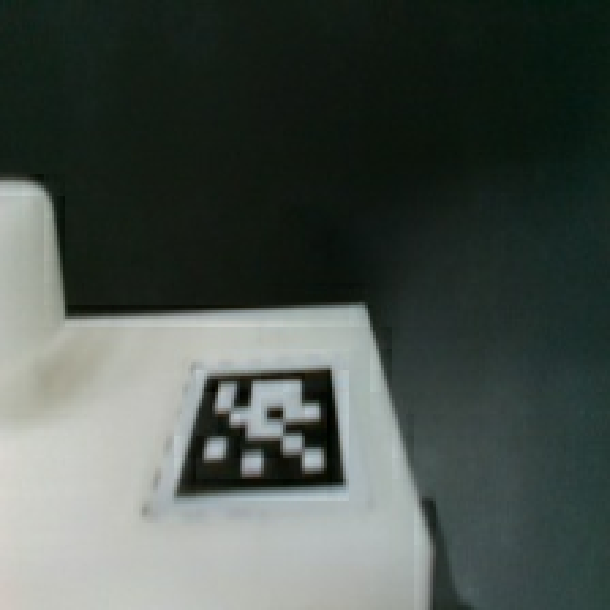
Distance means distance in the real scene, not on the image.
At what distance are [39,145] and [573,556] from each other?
0.476ft

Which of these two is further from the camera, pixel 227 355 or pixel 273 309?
pixel 273 309

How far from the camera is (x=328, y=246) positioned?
0.330 ft

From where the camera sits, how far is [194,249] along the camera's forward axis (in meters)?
0.10

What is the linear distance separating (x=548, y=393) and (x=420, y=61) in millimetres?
58

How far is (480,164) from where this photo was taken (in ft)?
0.32

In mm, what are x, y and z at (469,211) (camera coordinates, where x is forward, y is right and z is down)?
(100, 37, -12)

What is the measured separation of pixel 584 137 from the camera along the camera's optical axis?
98 mm

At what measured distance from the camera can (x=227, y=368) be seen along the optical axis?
7.7 centimetres

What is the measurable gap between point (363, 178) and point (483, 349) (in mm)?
39

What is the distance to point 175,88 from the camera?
0.09m

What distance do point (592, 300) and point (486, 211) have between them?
0.03m

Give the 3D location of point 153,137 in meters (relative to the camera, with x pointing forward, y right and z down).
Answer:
(0.095, -0.034, -0.020)

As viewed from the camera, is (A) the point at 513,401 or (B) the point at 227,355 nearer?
(B) the point at 227,355

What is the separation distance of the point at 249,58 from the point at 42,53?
0.144 ft

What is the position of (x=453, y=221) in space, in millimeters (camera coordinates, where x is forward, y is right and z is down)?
(101, 34, -10)

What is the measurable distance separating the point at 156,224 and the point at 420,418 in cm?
6.9

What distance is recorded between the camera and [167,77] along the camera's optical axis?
0.09 m

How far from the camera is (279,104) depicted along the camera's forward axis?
9.5cm

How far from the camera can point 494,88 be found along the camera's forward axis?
96mm
